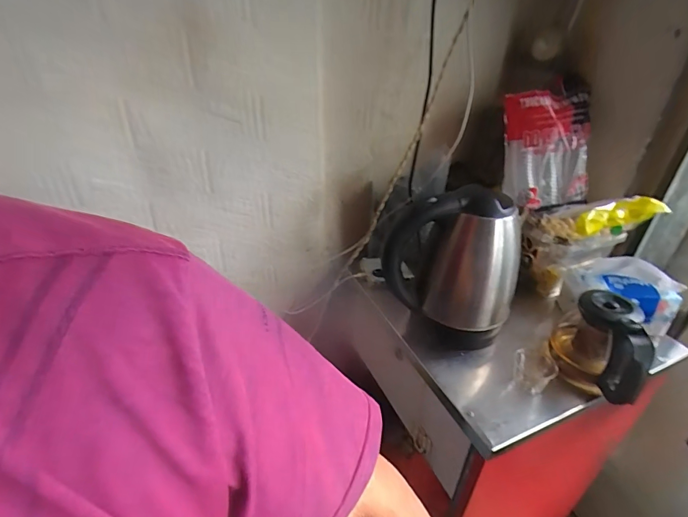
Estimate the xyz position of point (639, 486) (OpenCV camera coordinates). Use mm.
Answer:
(836, 645, 1087)

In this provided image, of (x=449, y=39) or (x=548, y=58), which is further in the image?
(x=548, y=58)

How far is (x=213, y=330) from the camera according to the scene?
0.552 ft

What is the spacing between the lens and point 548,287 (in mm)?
730

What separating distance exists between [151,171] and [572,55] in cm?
75.0

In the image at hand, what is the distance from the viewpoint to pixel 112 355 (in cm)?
14.3

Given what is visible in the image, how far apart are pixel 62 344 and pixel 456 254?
1.687 ft

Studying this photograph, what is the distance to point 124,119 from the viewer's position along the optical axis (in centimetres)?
58.5

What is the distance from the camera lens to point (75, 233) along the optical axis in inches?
5.96

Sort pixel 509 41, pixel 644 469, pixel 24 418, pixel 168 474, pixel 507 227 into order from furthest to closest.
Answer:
1. pixel 644 469
2. pixel 509 41
3. pixel 507 227
4. pixel 168 474
5. pixel 24 418

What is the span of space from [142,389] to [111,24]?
22.31 inches

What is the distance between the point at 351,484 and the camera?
26.1 cm

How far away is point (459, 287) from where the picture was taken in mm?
586

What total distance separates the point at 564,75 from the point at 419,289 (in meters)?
0.460

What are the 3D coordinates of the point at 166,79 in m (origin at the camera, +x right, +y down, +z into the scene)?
(-0.269, -0.270, 0.580)

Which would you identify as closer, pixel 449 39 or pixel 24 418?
pixel 24 418

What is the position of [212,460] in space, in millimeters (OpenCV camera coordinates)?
(-56, 86, 163)

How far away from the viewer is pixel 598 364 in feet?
1.755

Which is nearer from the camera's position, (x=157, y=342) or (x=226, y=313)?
(x=157, y=342)

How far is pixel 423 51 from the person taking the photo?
0.664 meters

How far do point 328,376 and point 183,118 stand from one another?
530 millimetres

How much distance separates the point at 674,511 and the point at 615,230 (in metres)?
0.896

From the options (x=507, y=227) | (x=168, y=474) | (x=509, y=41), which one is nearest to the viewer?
(x=168, y=474)
